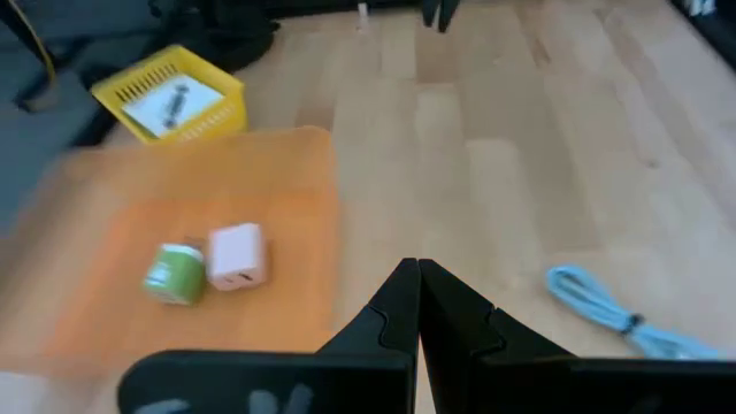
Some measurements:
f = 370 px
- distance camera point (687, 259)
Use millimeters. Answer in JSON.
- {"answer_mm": 271}
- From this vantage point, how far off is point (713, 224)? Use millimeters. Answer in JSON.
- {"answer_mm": 285}
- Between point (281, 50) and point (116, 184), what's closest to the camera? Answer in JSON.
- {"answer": "point (116, 184)"}
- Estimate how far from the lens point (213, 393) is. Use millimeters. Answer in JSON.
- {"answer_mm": 36}
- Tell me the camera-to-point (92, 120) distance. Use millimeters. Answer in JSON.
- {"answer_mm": 456}
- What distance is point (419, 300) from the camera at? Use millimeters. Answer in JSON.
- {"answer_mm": 78}
